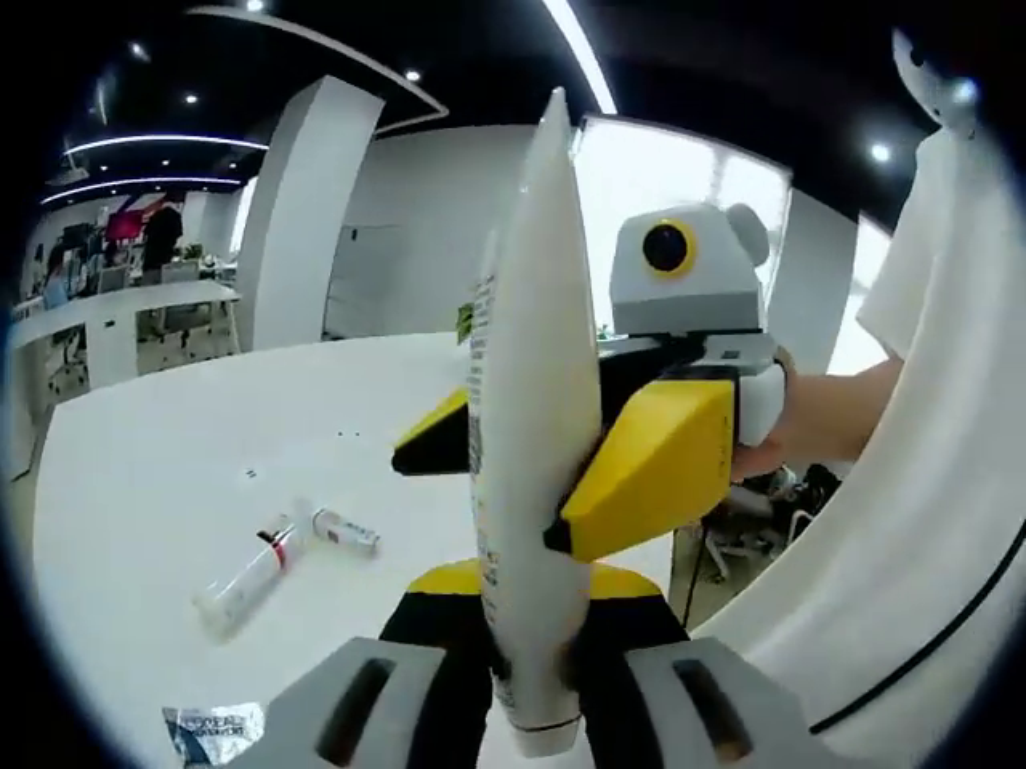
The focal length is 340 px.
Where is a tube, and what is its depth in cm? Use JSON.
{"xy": [533, 383], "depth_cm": 6.1}
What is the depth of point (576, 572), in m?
0.07
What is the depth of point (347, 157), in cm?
182.7
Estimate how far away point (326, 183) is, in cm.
181.4
